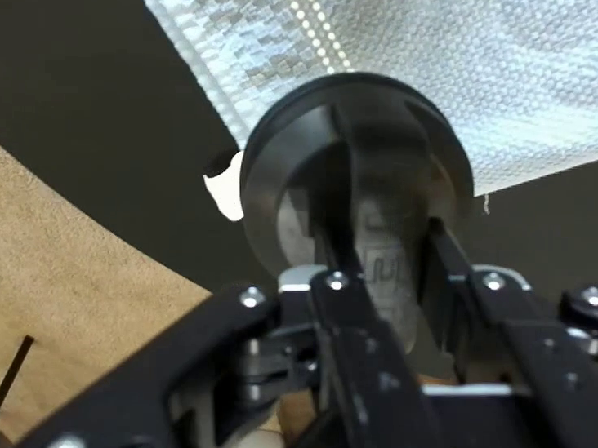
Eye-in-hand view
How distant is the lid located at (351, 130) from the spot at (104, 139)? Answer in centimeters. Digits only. 24.7
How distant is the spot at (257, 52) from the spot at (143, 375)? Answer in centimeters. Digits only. 23.9
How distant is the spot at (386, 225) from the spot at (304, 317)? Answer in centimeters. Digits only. 4.6
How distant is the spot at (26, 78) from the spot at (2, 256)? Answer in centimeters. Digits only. 151.9
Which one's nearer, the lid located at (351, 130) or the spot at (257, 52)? lid located at (351, 130)
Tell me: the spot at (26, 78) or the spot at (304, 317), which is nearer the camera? spot at (304, 317)
